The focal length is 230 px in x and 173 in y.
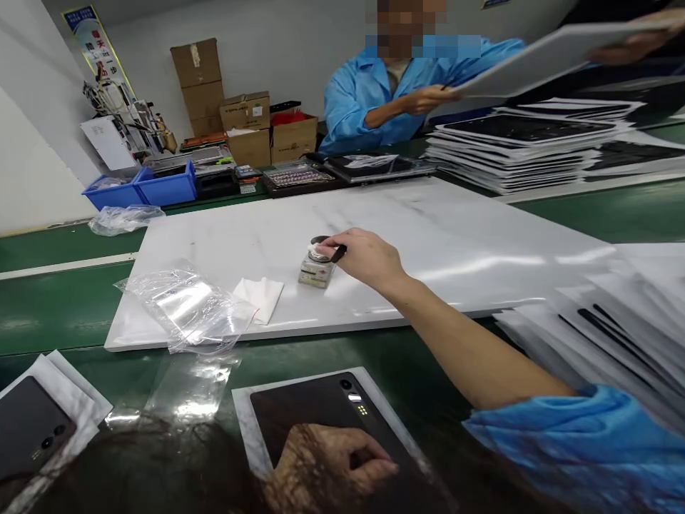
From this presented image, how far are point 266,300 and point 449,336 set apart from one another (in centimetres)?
23.7

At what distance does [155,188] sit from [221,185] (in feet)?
0.854

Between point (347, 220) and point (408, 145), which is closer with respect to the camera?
point (347, 220)

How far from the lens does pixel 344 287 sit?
49.1 cm

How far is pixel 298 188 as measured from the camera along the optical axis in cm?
76.9

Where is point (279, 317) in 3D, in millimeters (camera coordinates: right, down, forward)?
(-96, 139, 403)

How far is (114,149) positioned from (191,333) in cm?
96.8

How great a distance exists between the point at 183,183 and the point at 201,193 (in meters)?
0.085

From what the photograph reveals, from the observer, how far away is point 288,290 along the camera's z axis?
0.453 metres

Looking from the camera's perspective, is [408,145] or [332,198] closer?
[332,198]

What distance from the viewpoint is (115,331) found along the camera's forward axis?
11.17 inches

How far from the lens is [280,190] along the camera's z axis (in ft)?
2.461

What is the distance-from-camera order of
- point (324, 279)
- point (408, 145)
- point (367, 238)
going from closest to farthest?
point (367, 238) < point (324, 279) < point (408, 145)

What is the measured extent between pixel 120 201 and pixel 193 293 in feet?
2.080

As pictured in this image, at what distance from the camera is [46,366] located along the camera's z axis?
0.217 metres

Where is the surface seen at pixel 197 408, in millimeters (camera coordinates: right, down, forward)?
(-190, 301, 289)

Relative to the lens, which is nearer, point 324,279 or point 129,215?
point 324,279

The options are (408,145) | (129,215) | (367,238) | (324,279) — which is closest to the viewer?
(367,238)

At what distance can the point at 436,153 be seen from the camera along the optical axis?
0.996 m

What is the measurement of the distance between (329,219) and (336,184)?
7.87 inches

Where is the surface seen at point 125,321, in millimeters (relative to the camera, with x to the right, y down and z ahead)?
(-368, 169, 302)

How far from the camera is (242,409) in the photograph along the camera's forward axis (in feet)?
1.025

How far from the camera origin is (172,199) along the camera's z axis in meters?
0.673
